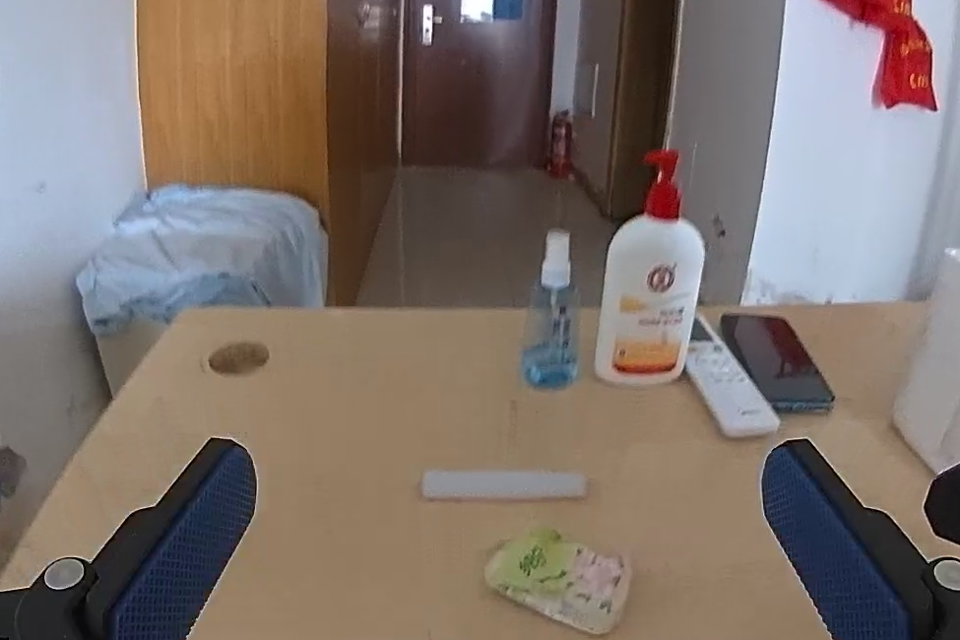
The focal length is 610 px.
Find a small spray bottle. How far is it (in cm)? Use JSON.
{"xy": [550, 311], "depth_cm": 47.6}
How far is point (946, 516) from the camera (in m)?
0.105
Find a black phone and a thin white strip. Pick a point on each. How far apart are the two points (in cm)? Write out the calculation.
Black phone: at (777, 362), depth ≈ 51.5 cm
Thin white strip: at (506, 485), depth ≈ 38.0 cm
Offset across the image ≈ 25.5 cm
Depth offset = 51.5 - 38.0 = 13.5 cm
Straight-line distance = √(offset across the image² + depth offset²) = √(25.5² + 13.5²) = 28.9 cm
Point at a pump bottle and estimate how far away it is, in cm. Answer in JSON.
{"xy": [649, 287], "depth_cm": 46.2}
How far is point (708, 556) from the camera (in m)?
0.326
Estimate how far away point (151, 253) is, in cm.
129.5
